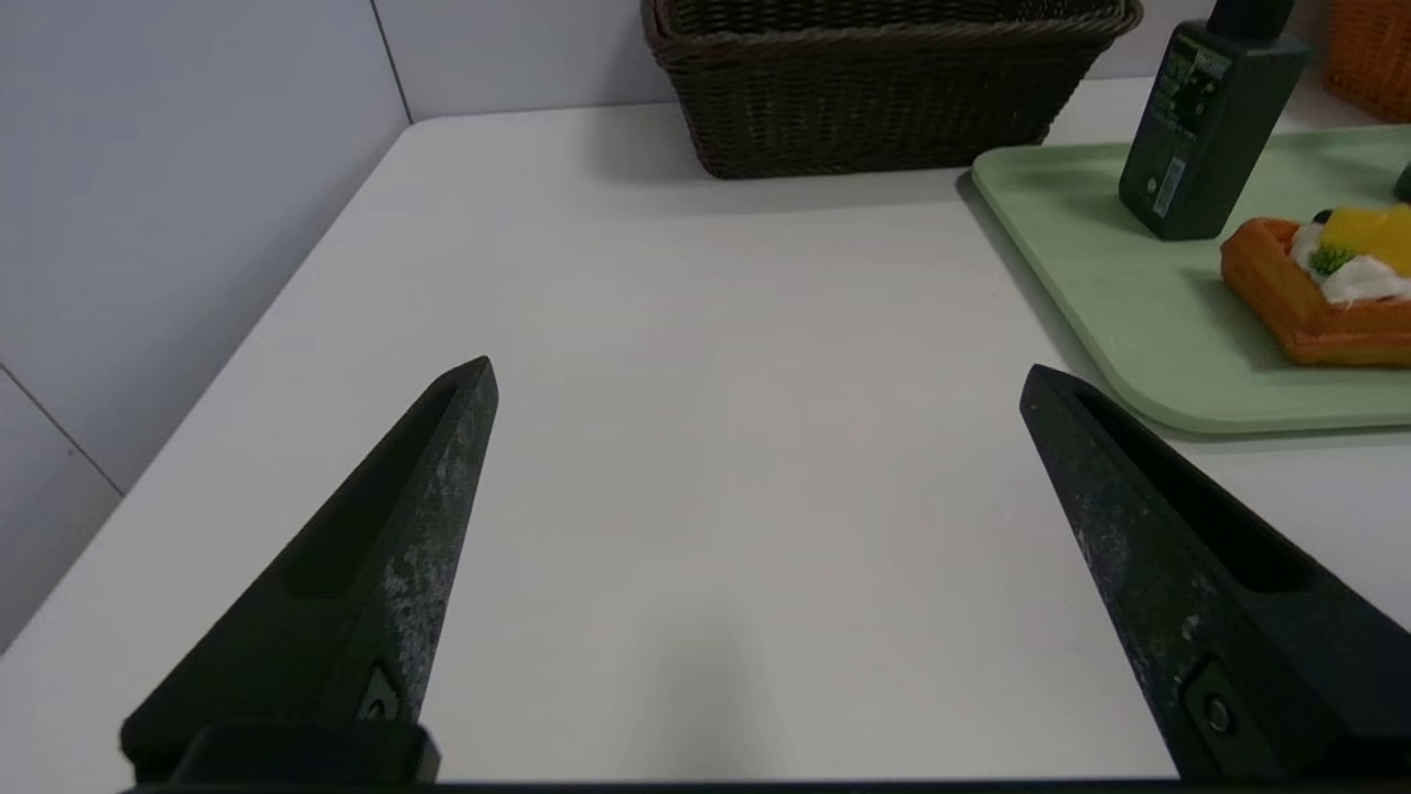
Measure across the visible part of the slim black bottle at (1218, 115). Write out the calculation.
Real size ≈ 6.4 cm
Edge pixels: (1155, 84), (1267, 139)
Apparent size = √((1267 - 1155)² + (139 - 84)²) = 125 px
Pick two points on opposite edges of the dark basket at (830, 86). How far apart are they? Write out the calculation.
Real size ≈ 24.6 cm
Edge pixels: (675, 88), (1074, 88)
Apparent size = 1074 - 675 = 399 px
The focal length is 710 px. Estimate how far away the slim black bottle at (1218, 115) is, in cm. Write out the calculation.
Depth = focal length · real size / apparent size = 710 · 6.4 / 125 = 36.4 cm
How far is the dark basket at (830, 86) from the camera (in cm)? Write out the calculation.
Depth = focal length · real size / apparent size = 710 · 24.6 / 399 = 43.8 cm
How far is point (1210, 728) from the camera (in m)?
0.078
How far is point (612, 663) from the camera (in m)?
0.232
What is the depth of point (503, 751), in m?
0.212
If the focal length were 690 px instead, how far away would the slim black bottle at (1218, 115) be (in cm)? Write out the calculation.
Depth = focal length · real size / apparent size = 690 · 6.4 / 125 = 35.3 cm
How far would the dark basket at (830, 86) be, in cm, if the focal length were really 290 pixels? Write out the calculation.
Depth = focal length · real size / apparent size = 290 · 24.6 / 399 = 17.9 cm
